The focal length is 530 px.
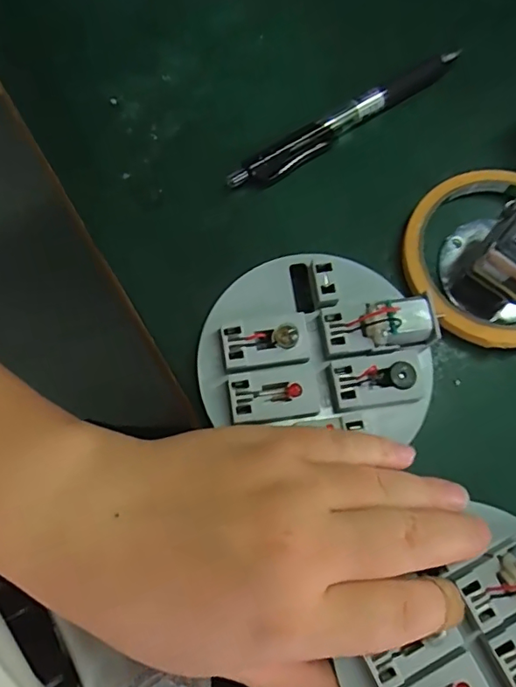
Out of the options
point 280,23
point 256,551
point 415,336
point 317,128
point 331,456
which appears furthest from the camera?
point 280,23

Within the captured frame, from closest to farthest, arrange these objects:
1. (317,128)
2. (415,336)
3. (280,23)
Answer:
(415,336) → (317,128) → (280,23)

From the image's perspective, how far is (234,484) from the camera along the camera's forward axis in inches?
6.95

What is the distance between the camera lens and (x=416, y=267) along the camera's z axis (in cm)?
25.7

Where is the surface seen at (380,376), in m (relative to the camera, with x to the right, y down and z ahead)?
(0.053, 0.014, 0.230)

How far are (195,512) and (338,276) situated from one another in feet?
0.400

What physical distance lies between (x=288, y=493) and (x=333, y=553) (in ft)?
0.077

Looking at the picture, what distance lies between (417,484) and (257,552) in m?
0.076

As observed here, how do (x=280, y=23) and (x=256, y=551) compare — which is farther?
(x=280, y=23)

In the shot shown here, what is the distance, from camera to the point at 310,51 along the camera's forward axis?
0.297m

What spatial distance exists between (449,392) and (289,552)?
0.404 ft

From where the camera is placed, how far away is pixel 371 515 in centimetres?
18.1

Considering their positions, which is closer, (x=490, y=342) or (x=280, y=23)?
(x=490, y=342)

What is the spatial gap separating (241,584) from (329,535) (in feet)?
0.104

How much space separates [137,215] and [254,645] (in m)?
0.207

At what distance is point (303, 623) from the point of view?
0.531ft

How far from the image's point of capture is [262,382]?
8.98 inches

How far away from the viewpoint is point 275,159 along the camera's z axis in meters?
0.269

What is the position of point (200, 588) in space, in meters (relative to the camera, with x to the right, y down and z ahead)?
(-0.018, 0.075, 0.164)

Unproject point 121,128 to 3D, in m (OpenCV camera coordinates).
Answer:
(-0.071, -0.112, 0.278)

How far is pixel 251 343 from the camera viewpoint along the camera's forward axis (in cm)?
23.1

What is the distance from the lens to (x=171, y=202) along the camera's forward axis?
0.911ft
